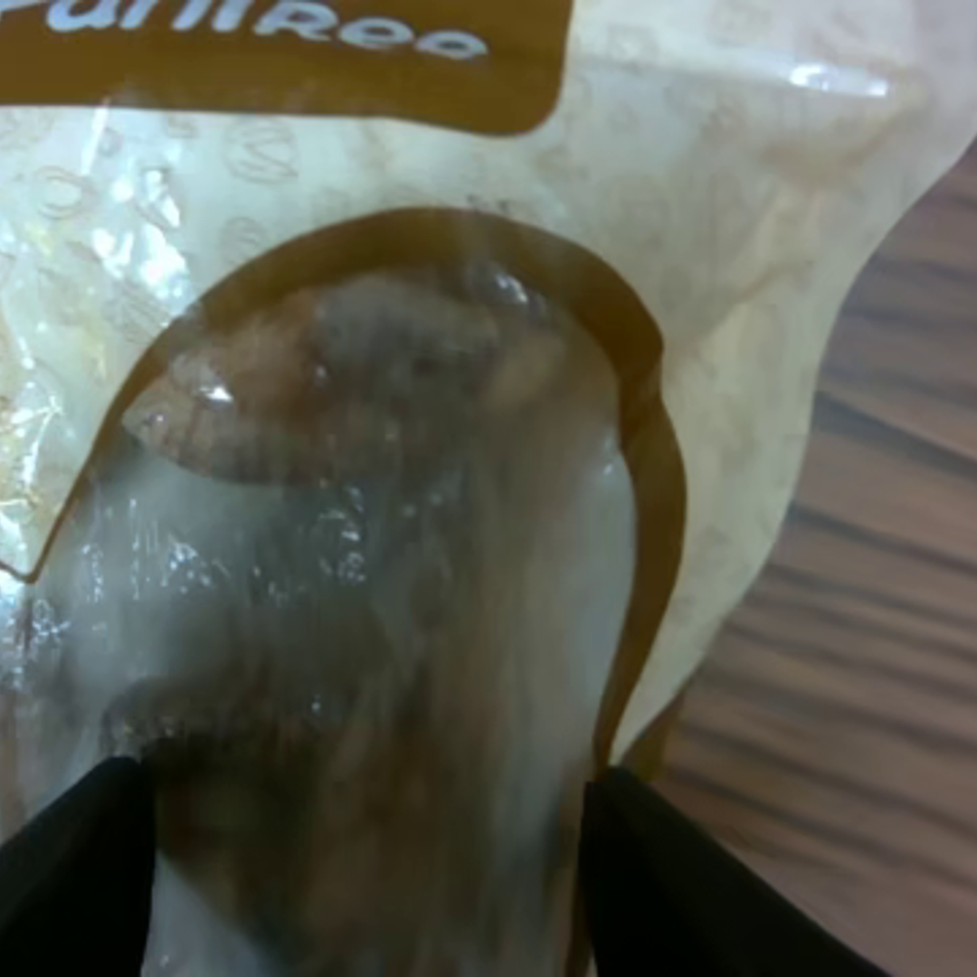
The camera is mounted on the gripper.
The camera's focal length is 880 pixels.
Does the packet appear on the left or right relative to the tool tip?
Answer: Left.
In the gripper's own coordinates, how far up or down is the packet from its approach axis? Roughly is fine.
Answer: 5 cm up.
